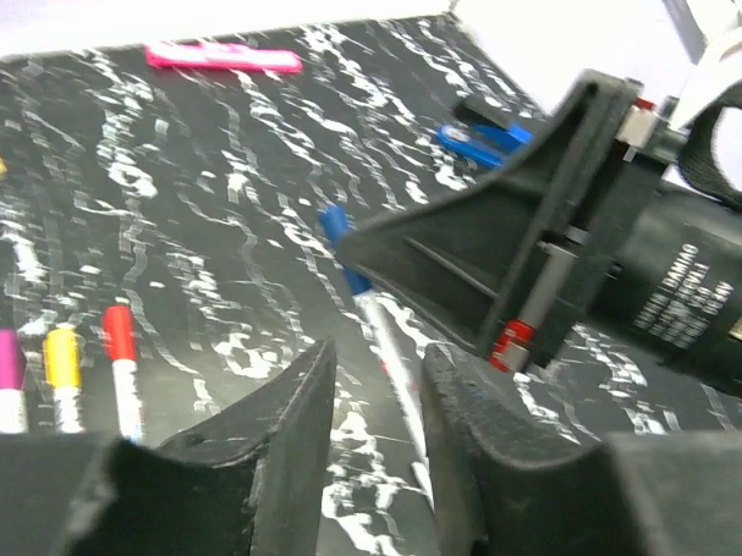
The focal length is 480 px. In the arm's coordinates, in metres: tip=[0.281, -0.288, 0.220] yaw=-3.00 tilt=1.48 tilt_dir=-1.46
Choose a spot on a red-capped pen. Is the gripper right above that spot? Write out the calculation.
Red-capped pen: at (122, 353)
Going straight down, the gripper lands at: (281, 495)
Offset right in the image: about -0.119 m
Offset up in the image: about 0.080 m
Image right, in the arm's axes = (cos(yaw), sin(yaw)) = (cos(-3.00), sin(-3.00)) = (-0.990, -0.141)
Image up, in the arm's axes = (-sin(yaw), cos(yaw)) = (0.141, -0.990)
Move = offset right * image right + offset up * image up = -0.119 * (-0.990, -0.141) + 0.080 * (0.141, -0.990) = (0.129, -0.062) m
Goal = tip + move = (0.281, -0.288) + (0.129, -0.062) = (0.410, -0.350) m
Length of the move = sqrt(0.129^2 + (-0.062)^2) = 0.143 m
Lined up (within 0.02 m)? 0.143 >= 0.02, so no
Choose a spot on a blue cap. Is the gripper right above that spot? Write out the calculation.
Blue cap: at (334, 220)
Going straight down, the gripper lands at: (281, 495)
Offset right in the image: about -0.012 m, ignoring height (the point only appears right of the landing spot because of the viewpoint)
Offset up in the image: about 0.079 m
Image right, in the arm's axes = (cos(yaw), sin(yaw)) = (cos(-3.00), sin(-3.00)) = (-0.990, -0.141)
Image up, in the arm's axes = (-sin(yaw), cos(yaw)) = (0.141, -0.990)
Move = offset right * image right + offset up * image up = -0.012 * (-0.990, -0.141) + 0.079 * (0.141, -0.990) = (0.023, -0.077) m
Goal = tip + move = (0.281, -0.288) + (0.023, -0.077) = (0.304, -0.365) m
Length of the move = sqrt(0.023^2 + (-0.077)^2) = 0.080 m
Lined up (within 0.02 m)? 0.080 >= 0.02, so no
